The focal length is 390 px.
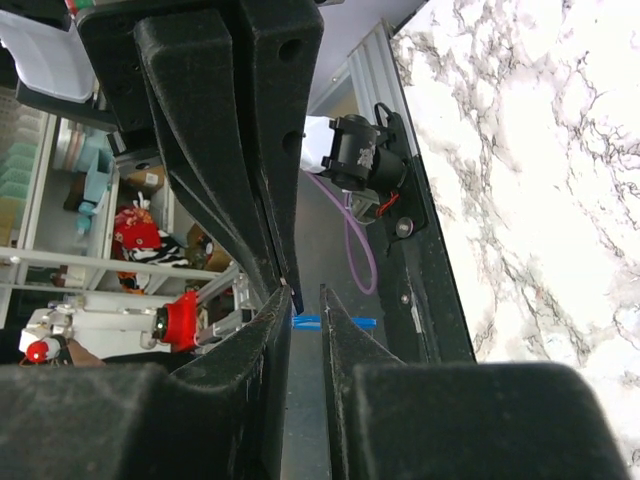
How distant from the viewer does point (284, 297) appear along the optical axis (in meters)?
0.129

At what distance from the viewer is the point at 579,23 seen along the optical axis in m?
0.417

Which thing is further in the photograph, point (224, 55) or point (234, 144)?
point (234, 144)

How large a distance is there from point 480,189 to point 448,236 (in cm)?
7.0

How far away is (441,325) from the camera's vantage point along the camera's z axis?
495 mm

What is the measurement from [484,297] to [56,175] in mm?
2515

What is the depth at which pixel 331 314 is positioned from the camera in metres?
0.110

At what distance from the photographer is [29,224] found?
69.12 inches

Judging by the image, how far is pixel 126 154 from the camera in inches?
6.44

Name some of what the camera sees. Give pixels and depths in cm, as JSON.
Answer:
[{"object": "blue key", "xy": [307, 320], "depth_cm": 16.5}]

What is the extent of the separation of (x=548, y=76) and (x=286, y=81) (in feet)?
1.433

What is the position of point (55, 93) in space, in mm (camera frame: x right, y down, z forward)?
(-243, -135, 353)

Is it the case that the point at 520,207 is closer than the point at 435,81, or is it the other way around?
the point at 520,207

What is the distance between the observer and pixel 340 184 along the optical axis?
1.738ft

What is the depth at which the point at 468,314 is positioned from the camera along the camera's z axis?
46.8cm

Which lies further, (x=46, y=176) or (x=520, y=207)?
(x=46, y=176)

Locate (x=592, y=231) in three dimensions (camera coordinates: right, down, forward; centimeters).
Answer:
(26.2, -1.0, 37.7)

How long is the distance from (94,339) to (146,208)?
1214 mm
